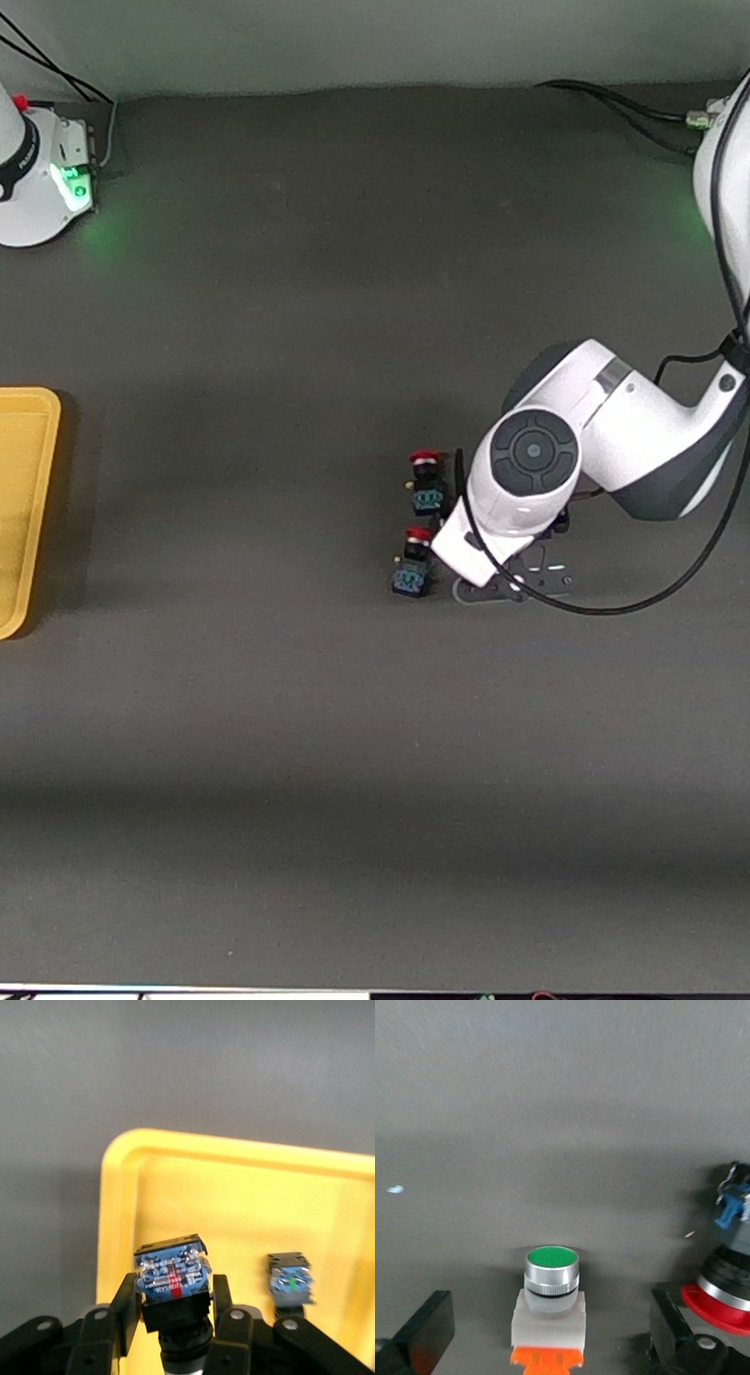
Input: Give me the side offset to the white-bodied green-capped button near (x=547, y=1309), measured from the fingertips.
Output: About 0.2 centimeters left.
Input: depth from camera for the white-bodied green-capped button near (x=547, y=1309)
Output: It's about 16.1 centimeters away.
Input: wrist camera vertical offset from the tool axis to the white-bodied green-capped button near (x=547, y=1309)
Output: Approximately 0.3 centimeters up.
